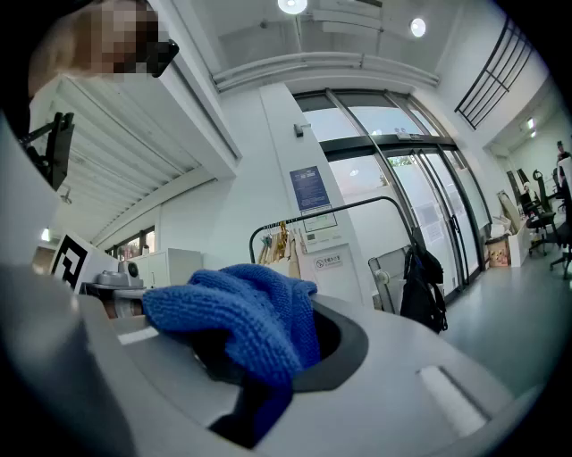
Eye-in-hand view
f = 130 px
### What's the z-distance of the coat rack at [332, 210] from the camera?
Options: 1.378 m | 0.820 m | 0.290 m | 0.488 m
0.820 m

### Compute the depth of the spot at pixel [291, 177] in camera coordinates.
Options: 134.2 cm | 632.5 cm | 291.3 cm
134.2 cm

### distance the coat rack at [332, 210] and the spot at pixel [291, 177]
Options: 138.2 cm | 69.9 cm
69.9 cm

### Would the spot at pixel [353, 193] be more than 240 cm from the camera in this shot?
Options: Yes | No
No

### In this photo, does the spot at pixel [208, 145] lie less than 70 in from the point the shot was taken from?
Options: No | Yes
Yes

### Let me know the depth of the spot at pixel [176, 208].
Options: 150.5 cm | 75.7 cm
150.5 cm

